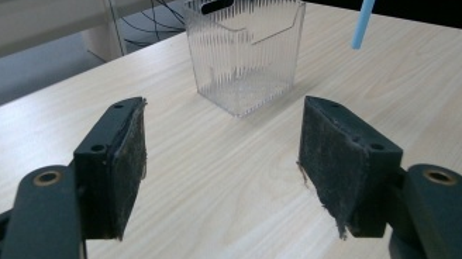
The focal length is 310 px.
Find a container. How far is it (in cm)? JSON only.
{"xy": [244, 20], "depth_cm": 39.2}
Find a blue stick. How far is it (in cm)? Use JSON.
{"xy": [365, 16], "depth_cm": 23.2}
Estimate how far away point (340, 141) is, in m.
0.08
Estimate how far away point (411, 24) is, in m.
0.51
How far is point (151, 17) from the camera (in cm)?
213.2
